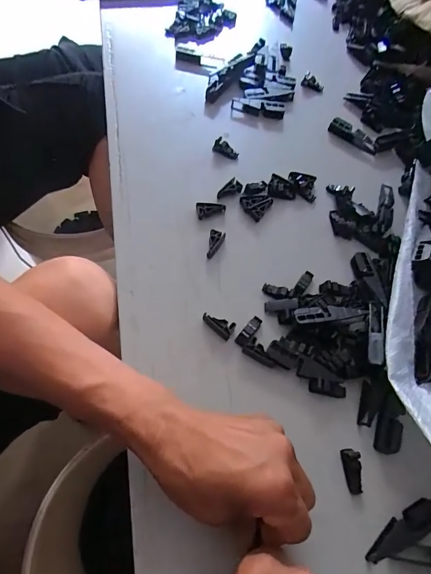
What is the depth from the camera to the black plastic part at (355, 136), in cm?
43.3
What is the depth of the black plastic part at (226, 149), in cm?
40.5
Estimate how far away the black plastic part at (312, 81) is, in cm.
47.1
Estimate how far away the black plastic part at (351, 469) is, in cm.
27.4
